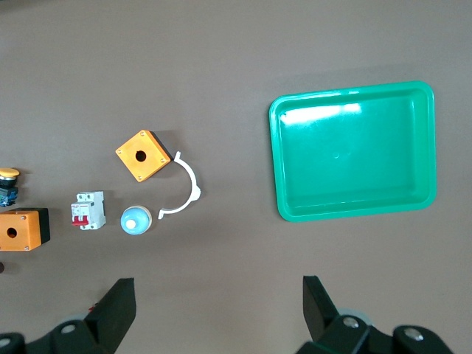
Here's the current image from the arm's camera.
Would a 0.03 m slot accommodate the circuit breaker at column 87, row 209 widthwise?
No
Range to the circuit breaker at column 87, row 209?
From the viewpoint of this photo, the circuit breaker at column 87, row 209 is 0.57 m away.
